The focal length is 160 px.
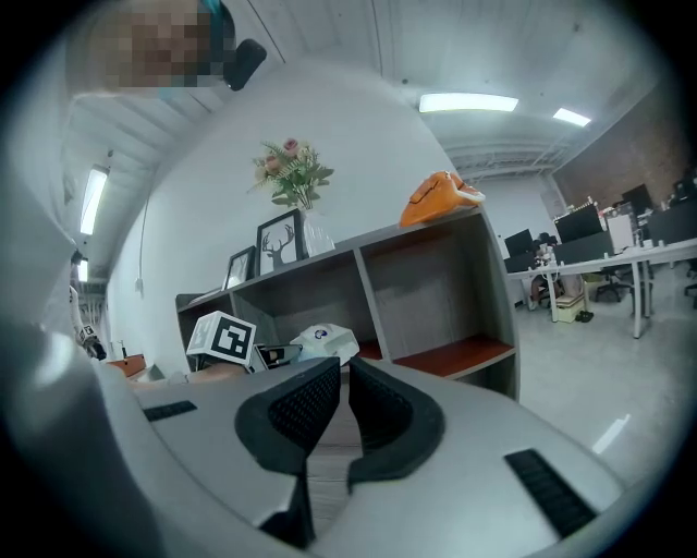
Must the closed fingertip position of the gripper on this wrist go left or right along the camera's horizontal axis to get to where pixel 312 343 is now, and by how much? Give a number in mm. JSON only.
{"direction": "left", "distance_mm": 66}

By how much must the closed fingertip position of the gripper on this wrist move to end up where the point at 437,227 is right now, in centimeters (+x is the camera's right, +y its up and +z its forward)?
(17.6, 14.8, 17.6)

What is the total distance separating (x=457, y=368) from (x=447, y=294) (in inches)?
7.16

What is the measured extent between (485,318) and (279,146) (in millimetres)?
610

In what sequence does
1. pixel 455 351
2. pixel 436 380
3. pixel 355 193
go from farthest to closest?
pixel 355 193
pixel 455 351
pixel 436 380

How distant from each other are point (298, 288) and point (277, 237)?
0.541 feet

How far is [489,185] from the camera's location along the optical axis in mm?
2445

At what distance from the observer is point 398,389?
0.064 m

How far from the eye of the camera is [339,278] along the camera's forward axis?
0.435 metres

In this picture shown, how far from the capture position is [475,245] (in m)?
0.305

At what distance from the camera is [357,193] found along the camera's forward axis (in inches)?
17.34

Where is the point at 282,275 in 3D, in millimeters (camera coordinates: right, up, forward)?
(-140, 4, 336)

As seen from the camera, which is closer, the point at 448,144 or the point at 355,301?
the point at 355,301

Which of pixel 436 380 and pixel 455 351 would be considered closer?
pixel 436 380

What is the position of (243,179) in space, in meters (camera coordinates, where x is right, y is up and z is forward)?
(-0.425, 0.397, 0.544)

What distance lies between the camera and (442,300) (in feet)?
1.232

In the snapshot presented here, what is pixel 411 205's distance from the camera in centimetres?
32.1

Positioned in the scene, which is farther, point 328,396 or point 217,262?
point 217,262

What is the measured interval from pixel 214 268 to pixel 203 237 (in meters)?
0.183

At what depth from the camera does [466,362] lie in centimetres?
25.8

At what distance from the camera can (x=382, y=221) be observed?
42.0 centimetres

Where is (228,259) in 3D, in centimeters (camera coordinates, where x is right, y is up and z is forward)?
(-44.0, 6.3, 52.4)

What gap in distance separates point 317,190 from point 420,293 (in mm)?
420

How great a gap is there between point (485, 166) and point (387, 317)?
3.801 m

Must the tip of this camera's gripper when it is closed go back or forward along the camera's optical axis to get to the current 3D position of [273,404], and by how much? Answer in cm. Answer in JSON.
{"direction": "back", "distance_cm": 5.5}

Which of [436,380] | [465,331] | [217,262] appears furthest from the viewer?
[217,262]

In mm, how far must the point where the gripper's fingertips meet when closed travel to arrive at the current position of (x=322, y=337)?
217
